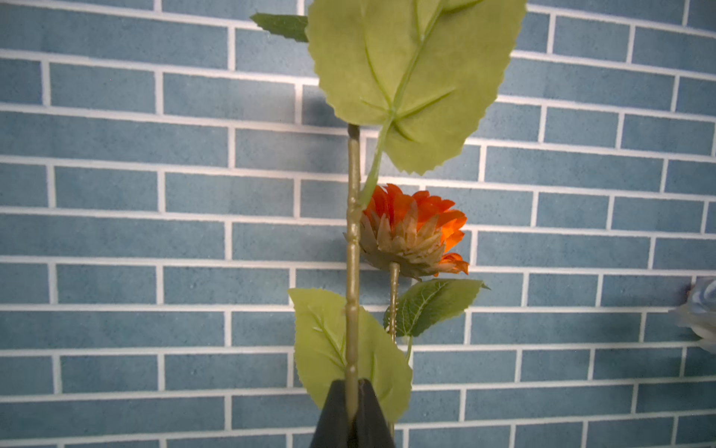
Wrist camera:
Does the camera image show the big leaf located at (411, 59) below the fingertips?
No.
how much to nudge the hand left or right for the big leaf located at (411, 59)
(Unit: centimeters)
Right: 1.8 centimeters.
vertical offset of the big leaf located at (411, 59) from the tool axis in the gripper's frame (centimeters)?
Up: 9.9 centimeters.
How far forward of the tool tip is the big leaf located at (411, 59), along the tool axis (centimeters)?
2.7 centimeters.
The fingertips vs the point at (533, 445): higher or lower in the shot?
Higher.
